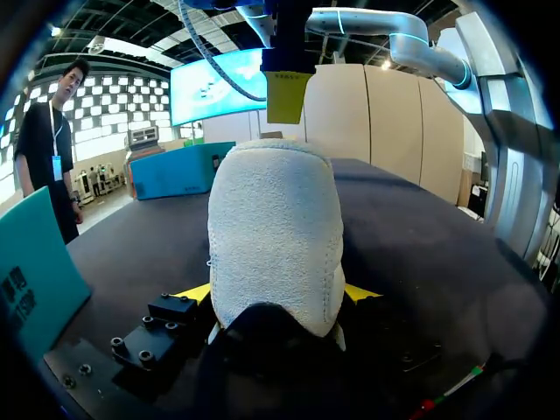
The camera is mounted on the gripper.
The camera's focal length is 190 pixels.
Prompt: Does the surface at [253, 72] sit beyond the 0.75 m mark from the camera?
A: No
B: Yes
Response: B

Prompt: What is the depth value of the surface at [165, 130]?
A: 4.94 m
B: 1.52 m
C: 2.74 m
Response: A

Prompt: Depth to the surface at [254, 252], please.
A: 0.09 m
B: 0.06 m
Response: A

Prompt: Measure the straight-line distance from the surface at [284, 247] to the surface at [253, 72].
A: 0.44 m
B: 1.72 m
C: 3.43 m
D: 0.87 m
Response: B

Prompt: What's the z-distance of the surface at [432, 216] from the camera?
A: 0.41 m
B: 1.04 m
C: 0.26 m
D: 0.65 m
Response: C

